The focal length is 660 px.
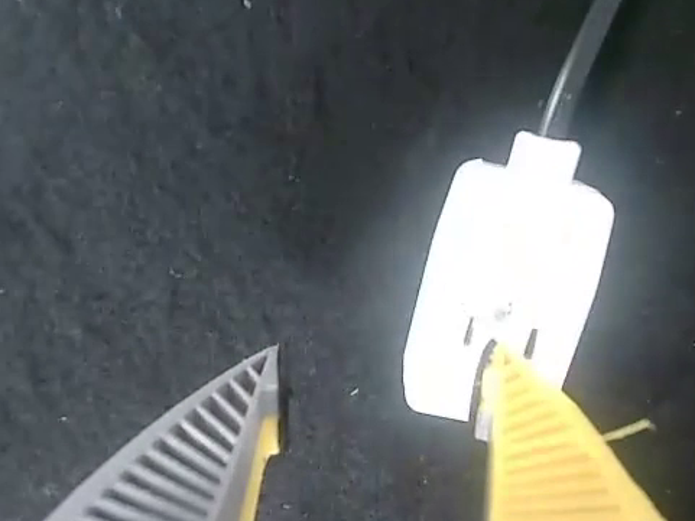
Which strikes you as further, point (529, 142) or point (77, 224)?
point (77, 224)

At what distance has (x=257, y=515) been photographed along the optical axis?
16.1cm

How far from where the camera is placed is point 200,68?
0.133 m

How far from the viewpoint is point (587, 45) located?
0.416 ft

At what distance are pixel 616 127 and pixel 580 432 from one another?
6.3 centimetres

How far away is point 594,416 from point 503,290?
1.80 inches

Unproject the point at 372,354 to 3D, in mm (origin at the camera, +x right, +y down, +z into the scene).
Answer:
(6, 21, 147)

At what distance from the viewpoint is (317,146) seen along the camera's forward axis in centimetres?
13.6

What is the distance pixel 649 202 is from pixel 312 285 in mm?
72

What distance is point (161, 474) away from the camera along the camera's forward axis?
92 mm

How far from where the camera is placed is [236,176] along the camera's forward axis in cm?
13.8

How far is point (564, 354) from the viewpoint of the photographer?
0.414 feet

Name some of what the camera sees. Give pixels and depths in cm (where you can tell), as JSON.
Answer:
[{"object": "black cable", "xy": [587, 41]}, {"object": "white outlet socket", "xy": [515, 277], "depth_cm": 12.3}]

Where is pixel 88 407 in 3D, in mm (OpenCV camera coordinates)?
(-61, 35, 156)

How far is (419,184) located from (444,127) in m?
0.012

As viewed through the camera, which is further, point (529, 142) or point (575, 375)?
point (575, 375)

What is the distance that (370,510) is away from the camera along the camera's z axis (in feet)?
0.518
